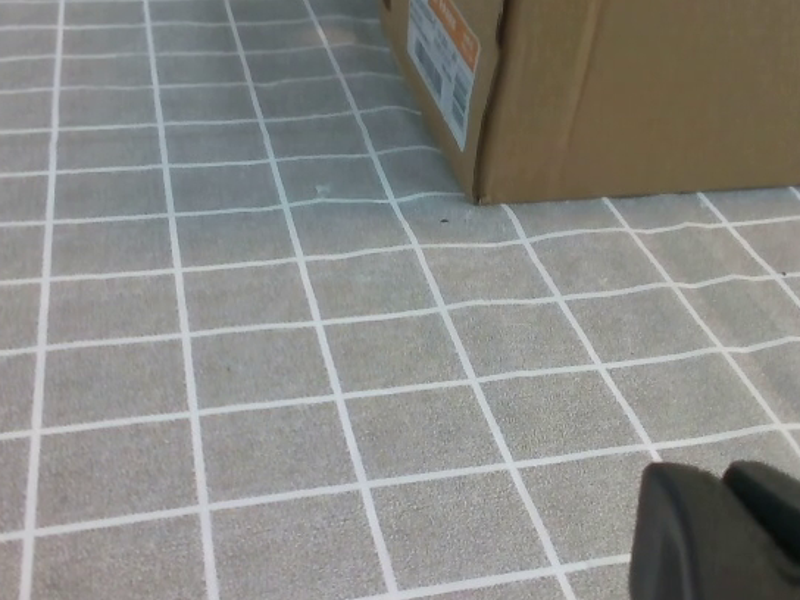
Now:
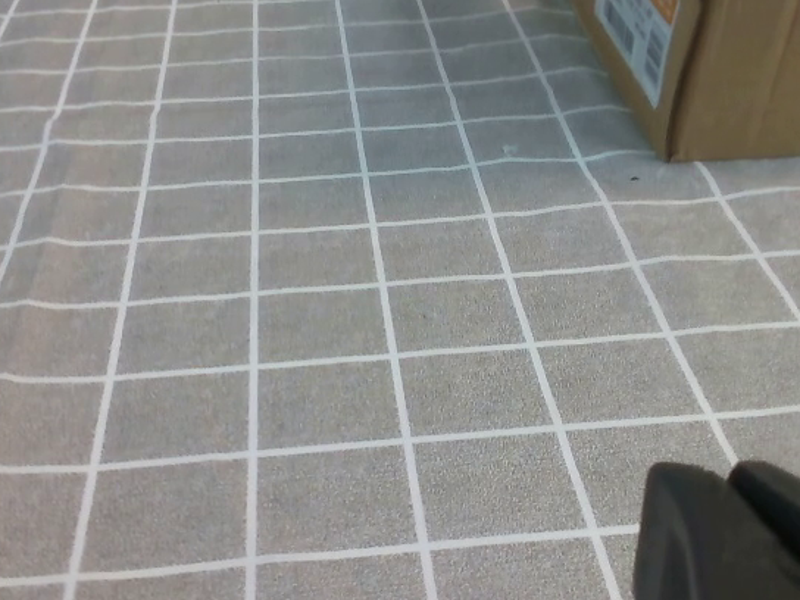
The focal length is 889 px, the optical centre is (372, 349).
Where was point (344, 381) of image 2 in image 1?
[138, 444]
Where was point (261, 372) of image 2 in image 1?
[44, 438]
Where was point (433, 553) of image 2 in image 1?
out of view
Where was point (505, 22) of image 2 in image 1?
[321, 58]
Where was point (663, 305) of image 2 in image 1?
[469, 351]
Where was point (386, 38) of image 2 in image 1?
[199, 70]
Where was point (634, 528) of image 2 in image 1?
[436, 589]
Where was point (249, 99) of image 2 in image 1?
[47, 132]
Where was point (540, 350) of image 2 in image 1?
[347, 402]
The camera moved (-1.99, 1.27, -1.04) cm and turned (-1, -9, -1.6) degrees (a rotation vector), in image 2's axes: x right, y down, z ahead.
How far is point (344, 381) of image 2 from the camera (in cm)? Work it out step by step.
In image 1: (138, 444)
Lens distortion: small
Without the rotation = (138, 444) rotated by (1, 9, 1.6) degrees = (281, 421)
Disparity in x = 281 − 344 = -63 px
Pixels from centre = 281 − 372 = -91 px
Depth = (focal length × move right − pixels from centre × move ahead) / disparity = (889 × (-1.99) − (-91) × (-1.04)) / (-63) = (-1769.11 − 94.64) / (-63) = -1863.75 / (-63) = 29.6 cm
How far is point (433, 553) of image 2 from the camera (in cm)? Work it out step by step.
In image 1: out of view, so can't triangulate
Depth ≈ 25.1 cm
